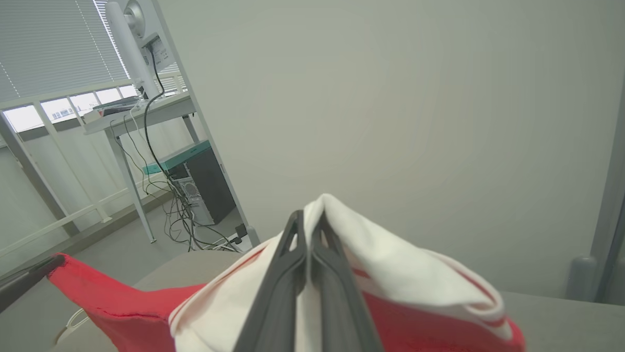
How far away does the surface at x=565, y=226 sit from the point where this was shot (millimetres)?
479
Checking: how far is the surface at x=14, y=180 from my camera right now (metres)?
1.240
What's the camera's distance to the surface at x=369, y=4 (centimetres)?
47.6
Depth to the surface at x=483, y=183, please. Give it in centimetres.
51.9
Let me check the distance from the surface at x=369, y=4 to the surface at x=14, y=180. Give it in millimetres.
1873
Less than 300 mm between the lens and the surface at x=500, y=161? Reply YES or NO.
NO
